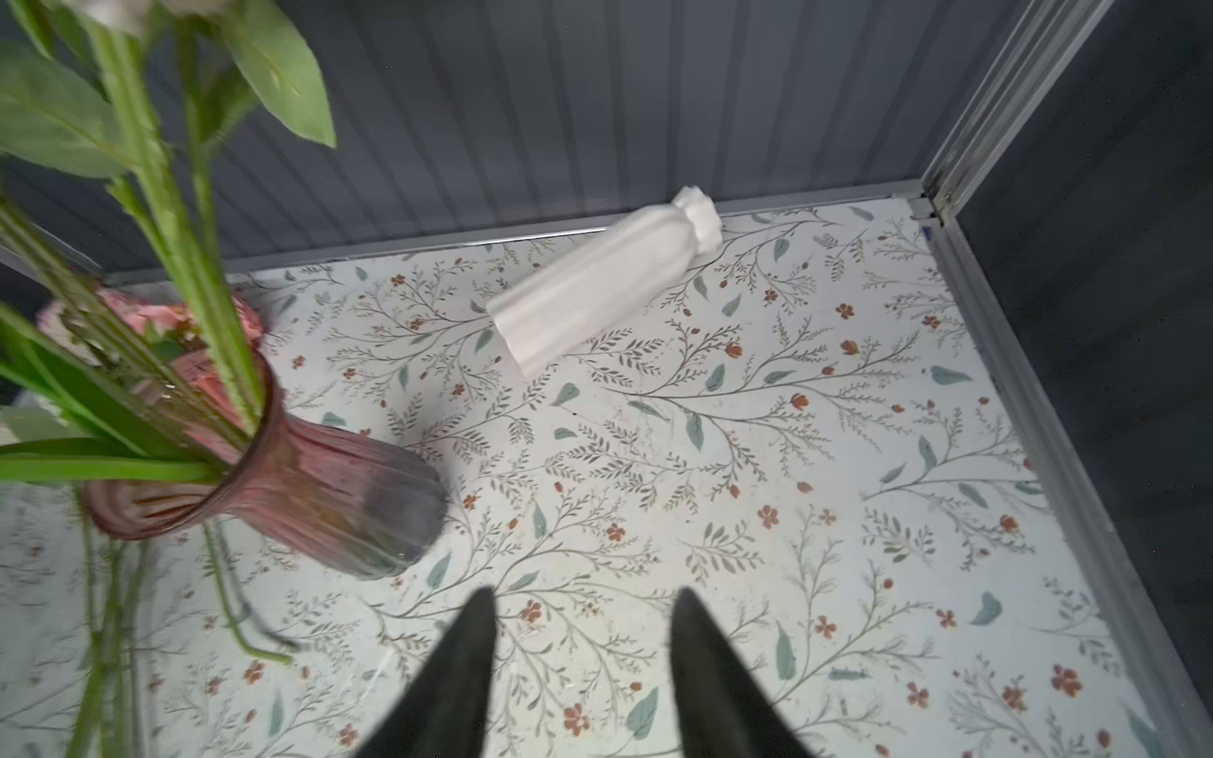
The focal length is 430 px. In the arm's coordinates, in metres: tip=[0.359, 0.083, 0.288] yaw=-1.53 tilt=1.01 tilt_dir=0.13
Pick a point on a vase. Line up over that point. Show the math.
Vase: at (330, 491)
Going straight down, the gripper lands at: (630, 631)
Offset right in the image ≈ -0.182 m
Offset up in the image ≈ 0.073 m
Image right, in the arm's axes = (cos(yaw), sin(yaw)) = (cos(-1.53), sin(-1.53)) = (0.041, -0.999)
Image up, in the arm's axes = (-sin(yaw), cos(yaw)) = (0.999, 0.041)
Move = offset right * image right + offset up * image up = -0.182 * (0.041, -0.999) + 0.073 * (0.999, 0.041) = (0.065, 0.185) m
New position = tip + move = (0.359, 0.083) + (0.065, 0.185) = (0.424, 0.268) m
Distance to move = sqrt(0.065^2 + 0.185^2) = 0.196 m
Already lined up (within 0.02 m)? 0.196 >= 0.02, so no
